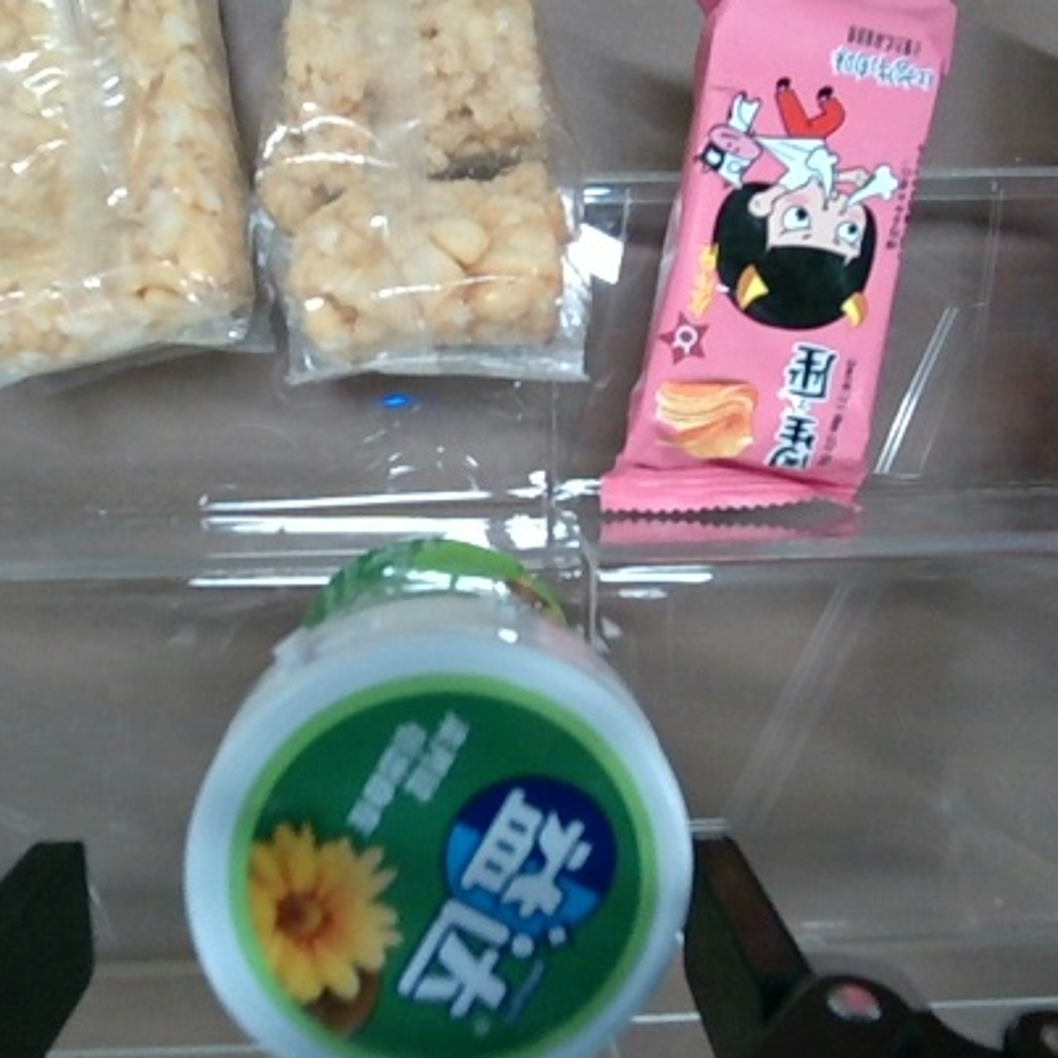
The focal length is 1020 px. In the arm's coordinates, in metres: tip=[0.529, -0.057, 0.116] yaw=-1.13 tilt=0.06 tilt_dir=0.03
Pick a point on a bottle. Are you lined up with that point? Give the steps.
Bottle: at (382, 935)
Going straight down, the gripper lands at: (395, 849)
Error right in the image ~ 0.002 m
Error up in the image ~ 0.010 m (measured in the arm's xy plane; from this camera angle, the point appears below the landing spot)
Image right, in the arm's axes = (cos(yaw), sin(yaw)) = (cos(-1.13), sin(-1.13)) = (0.427, -0.904)
Image up, in the arm's axes = (-sin(yaw), cos(yaw)) = (0.904, 0.427)
Move = error right * image right + error up * image up = 0.002 * (0.427, -0.904) + 0.010 * (0.904, 0.427) = (0.010, 0.002) m
Goal = tip + move = (0.529, -0.057) + (0.010, 0.002) = (0.539, -0.055) m
Length of the move = sqrt(0.010**2 + 0.002**2) = 0.010 m
Lined up (within 0.02 m)? 0.010 < 0.02, so yes
